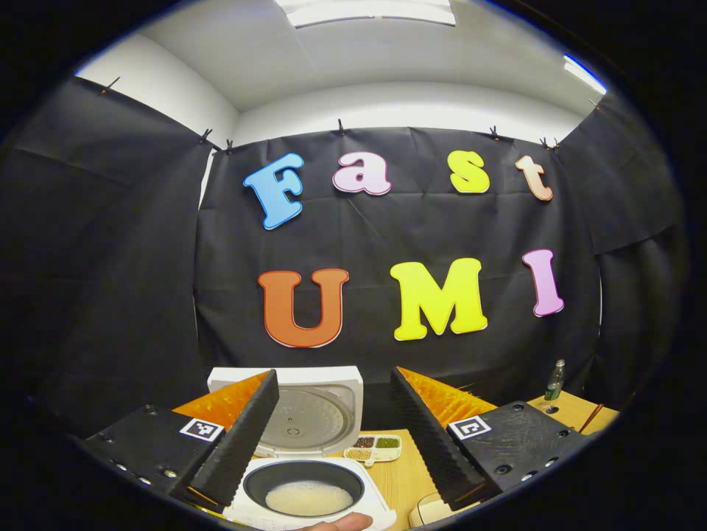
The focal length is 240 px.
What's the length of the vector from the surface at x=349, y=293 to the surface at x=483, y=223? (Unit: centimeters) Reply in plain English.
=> The distance of the surface at x=349, y=293 from the surface at x=483, y=223 is about 55.2 centimetres.
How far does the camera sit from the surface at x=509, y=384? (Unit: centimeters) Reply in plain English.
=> The surface at x=509, y=384 lies at roughly 60.9 centimetres from the camera.
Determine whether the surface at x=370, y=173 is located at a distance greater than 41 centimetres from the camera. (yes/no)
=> yes
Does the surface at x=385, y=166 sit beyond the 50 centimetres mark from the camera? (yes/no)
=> yes
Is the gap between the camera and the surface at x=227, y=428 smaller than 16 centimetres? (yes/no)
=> yes
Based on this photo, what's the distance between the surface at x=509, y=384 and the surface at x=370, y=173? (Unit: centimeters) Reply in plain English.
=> Taking depth into account, the surface at x=509, y=384 and the surface at x=370, y=173 are 102.4 centimetres apart.
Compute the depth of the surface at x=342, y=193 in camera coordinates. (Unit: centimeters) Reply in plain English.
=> From where the picture was taken, the surface at x=342, y=193 is about 79.2 centimetres away.
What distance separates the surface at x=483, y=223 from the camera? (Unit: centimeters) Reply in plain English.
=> From the viewpoint of this photo, the surface at x=483, y=223 is 74.4 centimetres away.
